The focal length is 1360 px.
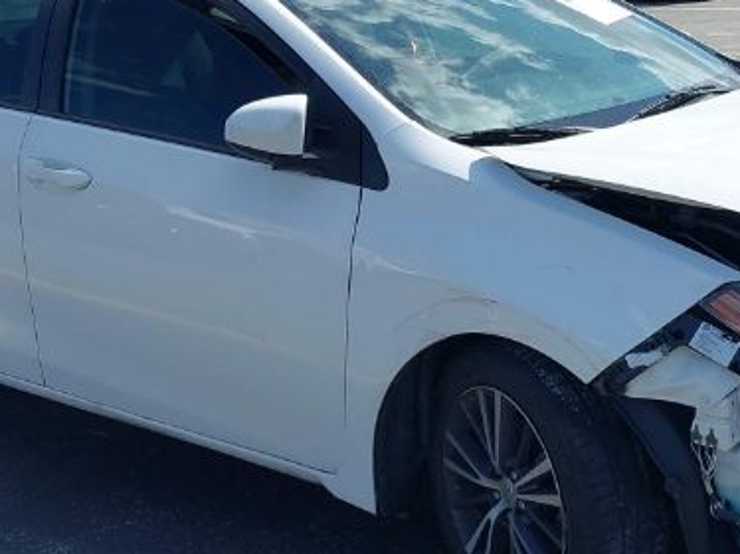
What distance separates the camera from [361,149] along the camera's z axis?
11.3 feet

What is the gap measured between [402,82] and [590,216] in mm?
770

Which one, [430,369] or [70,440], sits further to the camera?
[70,440]

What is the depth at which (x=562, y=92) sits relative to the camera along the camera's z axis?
12.7 ft

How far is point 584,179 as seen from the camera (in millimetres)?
3092

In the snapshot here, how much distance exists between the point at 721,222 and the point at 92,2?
7.09 ft

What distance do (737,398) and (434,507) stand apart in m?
1.19

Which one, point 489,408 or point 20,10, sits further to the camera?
point 20,10

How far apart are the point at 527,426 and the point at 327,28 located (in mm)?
1259

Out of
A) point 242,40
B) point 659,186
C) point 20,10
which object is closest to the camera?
point 659,186

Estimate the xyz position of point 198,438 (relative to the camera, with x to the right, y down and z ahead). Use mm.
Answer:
(-481, 455, 3932)

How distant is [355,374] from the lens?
11.3 ft

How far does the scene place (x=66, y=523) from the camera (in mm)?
4335

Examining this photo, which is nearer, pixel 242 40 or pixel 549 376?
pixel 549 376

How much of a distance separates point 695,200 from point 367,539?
163cm

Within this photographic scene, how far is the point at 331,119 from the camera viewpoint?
3518 mm

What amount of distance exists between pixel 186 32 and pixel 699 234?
1667 millimetres

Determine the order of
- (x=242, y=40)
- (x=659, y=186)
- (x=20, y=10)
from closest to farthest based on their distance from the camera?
(x=659, y=186) < (x=242, y=40) < (x=20, y=10)

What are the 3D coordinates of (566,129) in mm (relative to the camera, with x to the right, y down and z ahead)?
(521, -391, 3572)

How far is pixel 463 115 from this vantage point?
141 inches

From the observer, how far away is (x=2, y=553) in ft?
13.7

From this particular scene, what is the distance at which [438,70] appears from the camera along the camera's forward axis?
375 cm

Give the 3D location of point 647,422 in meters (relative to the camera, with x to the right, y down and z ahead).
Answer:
(0.61, 0.32, 2.97)
